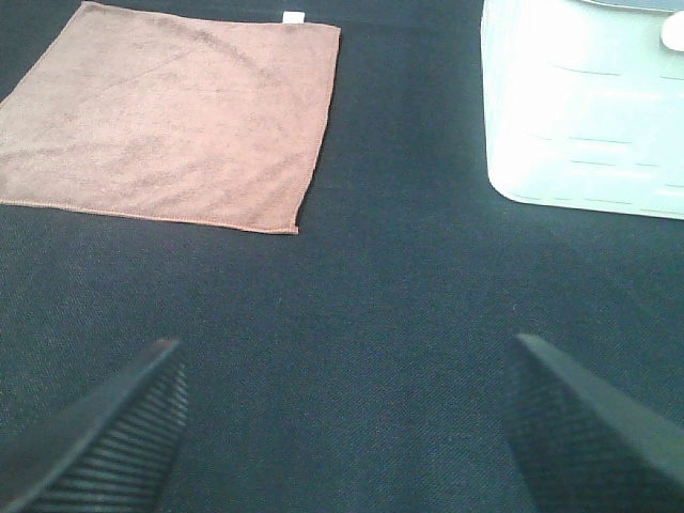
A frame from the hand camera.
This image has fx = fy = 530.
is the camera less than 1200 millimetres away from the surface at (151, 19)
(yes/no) Yes.
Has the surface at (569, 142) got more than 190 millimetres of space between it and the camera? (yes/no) Yes.
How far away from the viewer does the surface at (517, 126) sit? About 425 millimetres.
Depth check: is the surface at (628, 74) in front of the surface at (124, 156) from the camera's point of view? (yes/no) Yes.
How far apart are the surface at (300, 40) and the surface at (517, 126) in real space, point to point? About 325 millimetres.
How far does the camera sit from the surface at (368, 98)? About 577 millimetres.
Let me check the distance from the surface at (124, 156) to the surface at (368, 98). About 254 millimetres.
